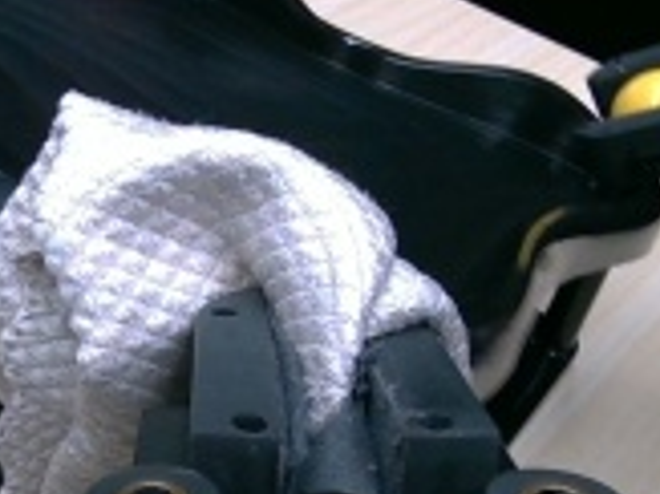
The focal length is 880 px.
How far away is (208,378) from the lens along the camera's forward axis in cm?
8.6

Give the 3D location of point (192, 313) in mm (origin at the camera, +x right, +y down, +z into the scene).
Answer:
(-18, 9, 113)

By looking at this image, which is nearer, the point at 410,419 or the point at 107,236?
the point at 410,419

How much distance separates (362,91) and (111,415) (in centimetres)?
24.4

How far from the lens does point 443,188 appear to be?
0.949ft

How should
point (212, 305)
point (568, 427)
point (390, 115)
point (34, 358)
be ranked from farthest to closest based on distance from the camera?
point (568, 427)
point (390, 115)
point (34, 358)
point (212, 305)

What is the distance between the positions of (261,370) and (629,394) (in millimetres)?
351

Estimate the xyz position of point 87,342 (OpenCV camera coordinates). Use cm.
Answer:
(-3.2, 1.3, 11.2)

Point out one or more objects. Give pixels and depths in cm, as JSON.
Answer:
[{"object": "white cloth", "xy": [159, 269], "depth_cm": 11.6}, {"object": "tray", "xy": [423, 139], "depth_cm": 31.7}]

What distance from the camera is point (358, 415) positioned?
9.4cm

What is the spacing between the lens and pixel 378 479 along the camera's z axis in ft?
0.277

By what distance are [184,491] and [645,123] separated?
26.1 centimetres

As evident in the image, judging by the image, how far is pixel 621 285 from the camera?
17.89 inches

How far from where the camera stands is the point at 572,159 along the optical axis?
327 mm

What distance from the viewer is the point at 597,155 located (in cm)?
31.1

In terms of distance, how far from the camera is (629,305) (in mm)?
446

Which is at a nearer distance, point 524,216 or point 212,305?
point 212,305
